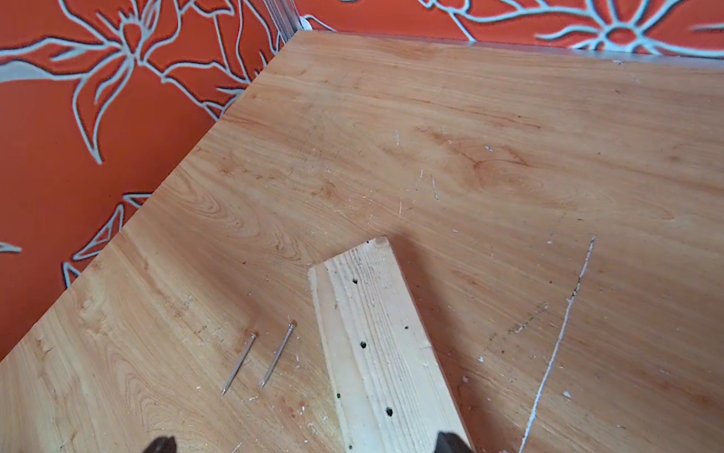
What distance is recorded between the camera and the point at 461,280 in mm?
344

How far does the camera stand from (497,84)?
458mm

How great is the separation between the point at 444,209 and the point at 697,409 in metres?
0.21

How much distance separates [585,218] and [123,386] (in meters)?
0.48

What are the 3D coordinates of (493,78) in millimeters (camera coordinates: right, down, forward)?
(144, -155, 464)

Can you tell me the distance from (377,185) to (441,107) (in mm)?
118

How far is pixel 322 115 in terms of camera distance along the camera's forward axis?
529mm

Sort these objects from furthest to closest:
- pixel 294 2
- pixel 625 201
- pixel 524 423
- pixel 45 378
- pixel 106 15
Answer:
pixel 294 2 > pixel 106 15 > pixel 45 378 > pixel 625 201 > pixel 524 423

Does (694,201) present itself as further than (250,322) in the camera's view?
No

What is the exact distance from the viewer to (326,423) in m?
0.31

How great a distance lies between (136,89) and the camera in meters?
0.55

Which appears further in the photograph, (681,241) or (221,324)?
(221,324)

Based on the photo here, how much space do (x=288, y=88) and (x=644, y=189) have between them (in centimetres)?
45.8

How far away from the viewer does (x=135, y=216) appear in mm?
549

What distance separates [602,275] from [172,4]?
2.053 ft

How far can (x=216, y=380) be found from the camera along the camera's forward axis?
0.36 metres

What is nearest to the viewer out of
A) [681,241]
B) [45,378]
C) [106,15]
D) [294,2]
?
[681,241]

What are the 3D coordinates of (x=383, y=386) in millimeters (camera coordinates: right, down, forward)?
(13, 106, 274)

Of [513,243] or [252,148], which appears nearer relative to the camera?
[513,243]

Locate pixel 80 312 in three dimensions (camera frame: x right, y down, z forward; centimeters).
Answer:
(-39.1, 11.1, 47.6)

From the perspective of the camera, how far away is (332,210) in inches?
16.99

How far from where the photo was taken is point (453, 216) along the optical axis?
0.38 metres

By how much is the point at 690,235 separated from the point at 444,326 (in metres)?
0.18
